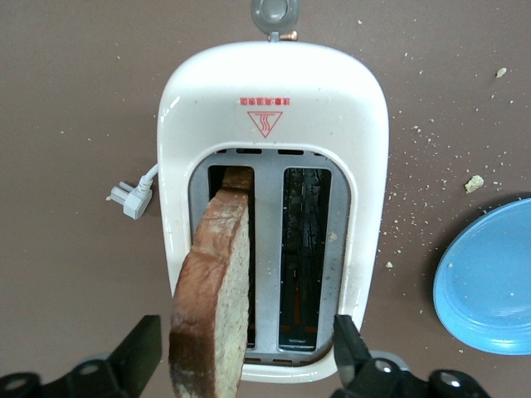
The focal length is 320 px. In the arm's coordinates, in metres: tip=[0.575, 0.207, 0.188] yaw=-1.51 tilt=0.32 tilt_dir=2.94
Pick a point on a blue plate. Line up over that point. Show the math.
Blue plate: pixel (489, 282)
Spot straight below the gripper: (256, 277)
Offset right in the image ≈ 0.245 m
Offset up in the image ≈ -0.106 m
Image right, in the arm's axes = (cos(yaw), sin(yaw)) = (cos(-1.51), sin(-1.51)) = (0.061, -0.998)
Image up, in the arm's axes = (-sin(yaw), cos(yaw)) = (0.998, 0.061)
Move = offset right · image right + offset up · image up = 0.245 · (0.061, -0.998) + (-0.106) · (0.998, 0.061) = (-0.091, -0.251) m
Goal = tip + move = (0.575, 0.207) + (-0.091, -0.251) = (0.484, -0.044) m
Length of the move = √((-0.091)² + (-0.251)²) = 0.267 m
Already lined up (within 0.02 m)? 0.267 ≥ 0.02, so no
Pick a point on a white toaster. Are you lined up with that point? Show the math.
White toaster: pixel (274, 91)
Spot straight below the gripper: (256, 277)
Offset right in the image ≈ 0.013 m
Offset up in the image ≈ 0.110 m
Image right, in the arm's axes = (cos(yaw), sin(yaw)) = (cos(-1.51), sin(-1.51)) = (0.061, -0.998)
Image up, in the arm's axes = (-sin(yaw), cos(yaw)) = (0.998, 0.061)
Move = offset right · image right + offset up · image up = 0.013 · (0.061, -0.998) + 0.110 · (0.998, 0.061) = (0.111, -0.006) m
Goal = tip + move = (0.575, 0.207) + (0.111, -0.006) = (0.686, 0.201) m
Length of the move = √(0.111² + (-0.006)²) = 0.111 m
Lined up (within 0.02 m)? 0.111 ≥ 0.02, so no
